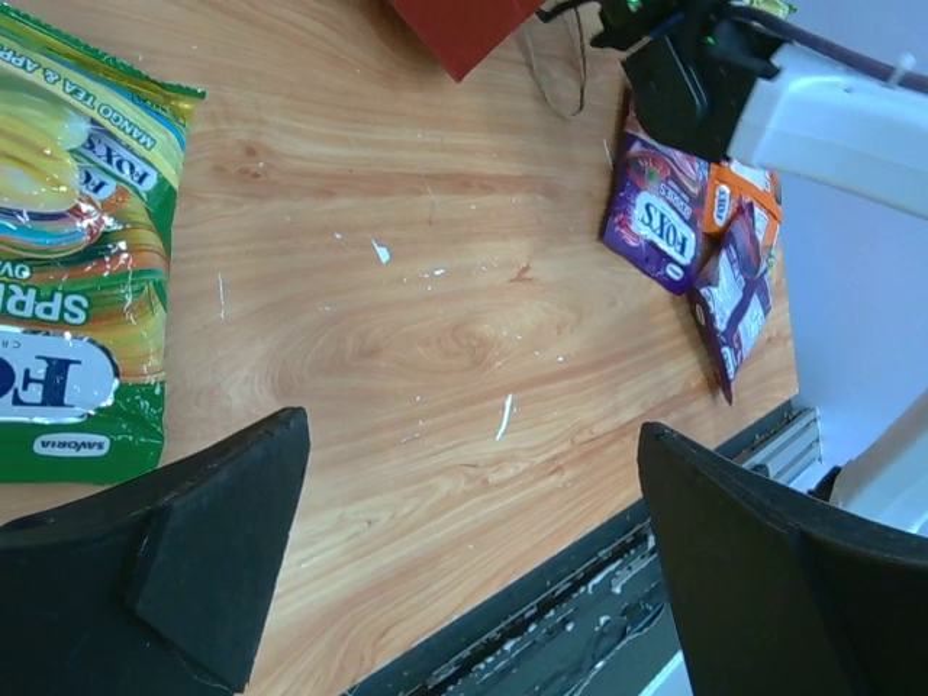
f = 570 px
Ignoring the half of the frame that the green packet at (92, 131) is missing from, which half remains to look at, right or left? left
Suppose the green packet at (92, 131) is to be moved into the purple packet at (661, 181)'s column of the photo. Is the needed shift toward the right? yes
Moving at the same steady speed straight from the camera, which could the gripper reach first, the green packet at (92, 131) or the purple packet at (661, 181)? the green packet
